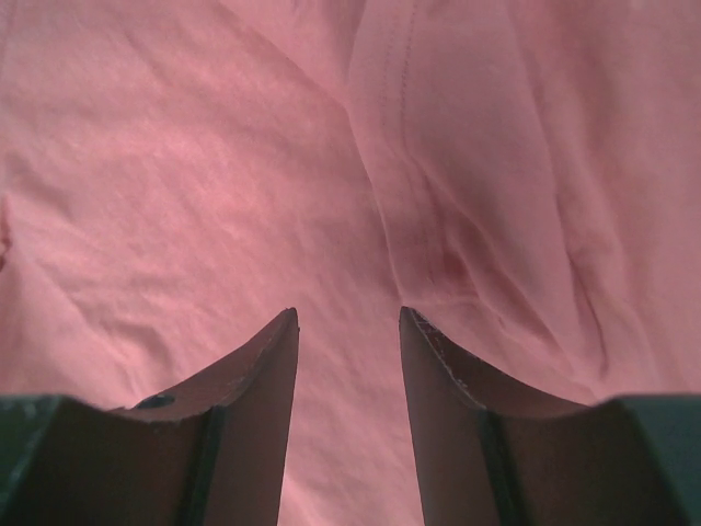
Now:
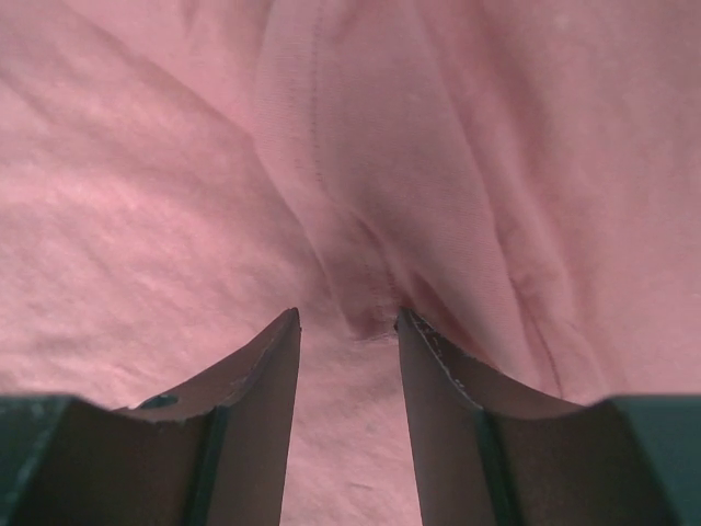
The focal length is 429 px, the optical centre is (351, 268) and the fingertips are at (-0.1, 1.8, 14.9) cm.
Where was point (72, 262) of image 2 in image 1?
[170, 209]
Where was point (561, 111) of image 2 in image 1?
[628, 91]
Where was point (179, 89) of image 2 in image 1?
[279, 59]
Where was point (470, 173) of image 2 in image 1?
[535, 145]
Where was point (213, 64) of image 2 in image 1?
[313, 36]
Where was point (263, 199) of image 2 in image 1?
[341, 162]
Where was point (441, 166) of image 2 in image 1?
[509, 136]
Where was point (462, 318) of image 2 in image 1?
[516, 277]
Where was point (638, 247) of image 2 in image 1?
[696, 227]
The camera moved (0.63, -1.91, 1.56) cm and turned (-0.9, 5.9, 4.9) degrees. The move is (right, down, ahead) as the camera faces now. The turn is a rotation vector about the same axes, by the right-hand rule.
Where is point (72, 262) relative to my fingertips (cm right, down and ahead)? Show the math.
Match in image 1: (170, 209)
Lens distortion: small
Corrected for the turn = (170, 209) rotated by (0.9, -5.9, -4.9) degrees = (110, 217)
Shift in y = 217 − 262 = -45 px
Pixels from centre = 217 − 268 = -51 px
Depth = (focal length × move down − pixels from centre × move ahead) ÷ shift = (429 × (-1.91) − (-51) × 1.56) ÷ (-45) = (-819.39 − (-79.56)) ÷ (-45) = -739.83 ÷ (-45) = 16.4 cm
Right of the camera ≈ -10.8 cm
Down from the camera ≈ -0.3 cm
Offset = (right, down, depth) − fingertips = (-10.8, -0.3, 16.4) − (-0.1, 1.8, 14.9) = (-10.7, -2.1, 1.5) cm
Between the fingers? no
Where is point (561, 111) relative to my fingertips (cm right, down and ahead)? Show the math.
Match in image 1: (628, 91)
Lens distortion: small
Corrected for the turn = (628, 91) rotated by (0.9, -5.9, -4.9) degrees = (556, 73)
Shift in y = 73 − 111 = -38 px
Pixels from centre = 73 − 268 = -195 px
Depth = (focal length × move down − pixels from centre × move ahead) ÷ shift = (429 × (-1.91) − (-195) × 1.56) ÷ (-38) = (-819.39 − (-304.2)) ÷ (-38) = -515.19 ÷ (-38) = 13.6 cm
Right of the camera = (x − centre x) × depth ÷ focal length = (561 − 351) × 13.6 ÷ 429 = 6.7 cm
Down from the camera = (y − centre y) × depth ÷ focal length = (111 − 268) × 13.6 ÷ 429 = -5.0 cm
Offset = (right, down, depth) − fingertips = (6.7, -5.0, 13.6) − (-0.1, 1.8, 14.9) = (6.8, -6.8, -1.3) cm
Between the fingers? no
